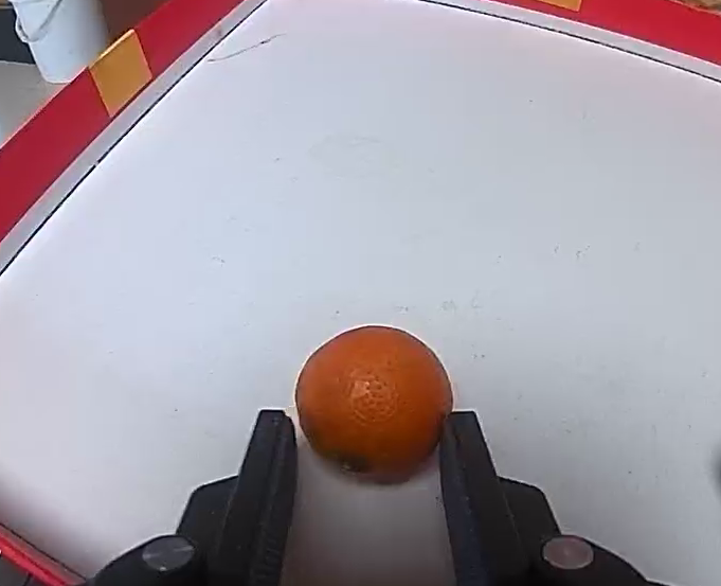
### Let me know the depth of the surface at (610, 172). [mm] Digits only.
195

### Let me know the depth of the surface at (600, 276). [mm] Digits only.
169

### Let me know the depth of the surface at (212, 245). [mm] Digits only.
177

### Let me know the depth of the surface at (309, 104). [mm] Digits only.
216

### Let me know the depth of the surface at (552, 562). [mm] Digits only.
77

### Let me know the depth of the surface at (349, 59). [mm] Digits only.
234

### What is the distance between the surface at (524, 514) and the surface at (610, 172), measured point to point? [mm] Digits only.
138

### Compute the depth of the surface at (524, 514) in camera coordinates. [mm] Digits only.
91

